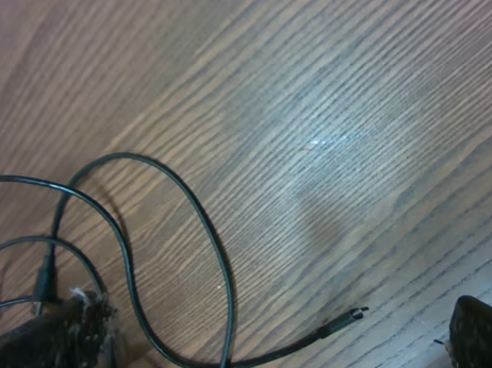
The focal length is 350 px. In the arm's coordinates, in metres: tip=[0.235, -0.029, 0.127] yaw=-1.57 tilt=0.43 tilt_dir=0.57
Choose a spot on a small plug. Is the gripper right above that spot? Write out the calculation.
Small plug: at (353, 315)
Going straight down, the gripper lands at: (335, 224)
Error right in the picture ≈ 0.013 m
Error up in the picture ≈ -0.060 m
Picture right, in the arm's axes = (cos(yaw), sin(yaw)) = (cos(-1.57), sin(-1.57)) = (0.001, -1.000)
Picture up, in the arm's axes = (-sin(yaw), cos(yaw)) = (1.000, 0.001)
Move = error right × picture right + error up × picture up = 0.013 × (0.001, -1.000) + (-0.060) × (1.000, 0.001) = (-0.060, -0.013) m
Goal = tip + move = (0.235, -0.029) + (-0.060, -0.013) = (0.175, -0.042) m
Distance to move = √((-0.060)² + (-0.013)²) = 0.061 m
Lined up (within 0.02 m)? 0.061 ≥ 0.02, so no
